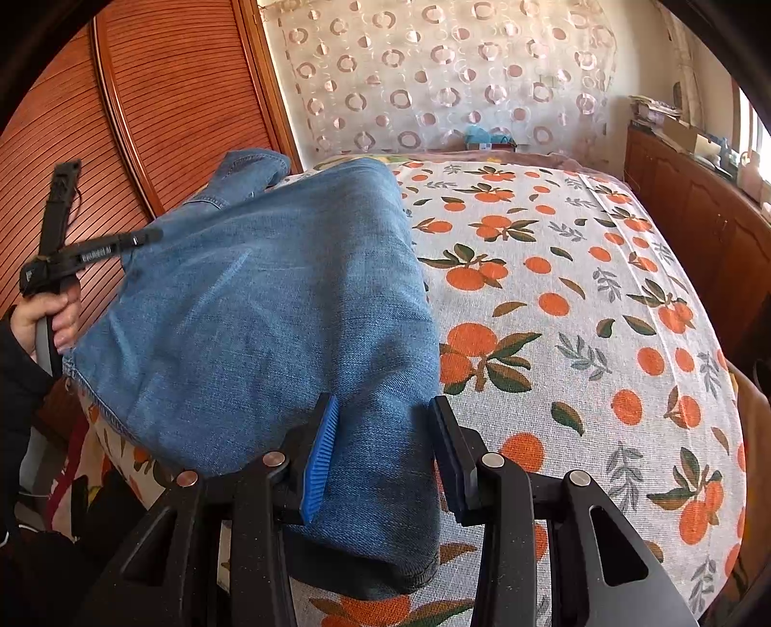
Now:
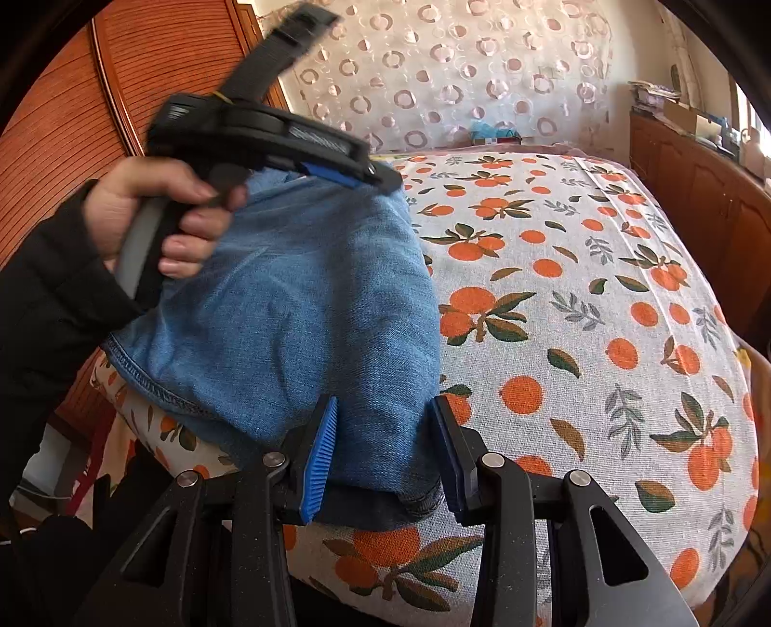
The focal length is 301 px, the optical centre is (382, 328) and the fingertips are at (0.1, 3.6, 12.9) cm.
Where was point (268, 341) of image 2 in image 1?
[244, 382]
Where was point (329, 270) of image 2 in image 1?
[316, 296]
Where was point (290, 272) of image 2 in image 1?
[273, 296]
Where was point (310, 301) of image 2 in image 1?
[293, 336]
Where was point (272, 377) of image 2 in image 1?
[247, 424]
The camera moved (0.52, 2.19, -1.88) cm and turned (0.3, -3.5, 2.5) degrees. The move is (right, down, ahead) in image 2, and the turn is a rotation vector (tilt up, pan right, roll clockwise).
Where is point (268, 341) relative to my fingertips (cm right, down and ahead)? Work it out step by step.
In image 1: (244, 382)
Lens distortion: small
Corrected for the turn = (244, 382) rotated by (-0.3, 3.5, -2.5) degrees = (268, 388)
Parallax in y = 388 − 341 = 47 px
Pixels from centre = 388 − 328 = 60 px
Depth = (focal length × move down − pixels from centre × move ahead) / parallax = (301 × 2.19 − 60 × (-1.88)) / 47 = (659.19 − (-112.8)) / 47 = 771.99 / 47 = 16.4 cm
Right of the camera ≈ -6.6 cm
Down from the camera ≈ 0.7 cm
Offset = (right, down, depth) − fingertips = (-6.6, 0.7, 16.4) − (0.1, 3.6, 12.9) = (-6.7, -2.9, 3.5) cm
If I closed now, would that point be between the fingertips? no
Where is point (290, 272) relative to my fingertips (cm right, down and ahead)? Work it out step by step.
In image 1: (273, 296)
Lens distortion: small
Corrected for the turn = (273, 296) rotated by (-0.3, 3.5, -2.5) degrees = (292, 303)
Parallax in y = 303 − 272 = 31 px
Pixels from centre = 303 − 328 = -25 px
Depth = (focal length × move down − pixels from centre × move ahead) / parallax = (301 × 2.19 − (-25) × (-1.88)) / 31 = (659.19 − 47) / 31 = 612.19 / 31 = 19.7 cm
Right of the camera ≈ -6.3 cm
Down from the camera ≈ -3.8 cm
Offset = (right, down, depth) − fingertips = (-6.3, -3.8, 19.7) − (0.1, 3.6, 12.9) = (-6.4, -7.4, 6.8) cm
If I closed now, would that point be between the fingertips? no
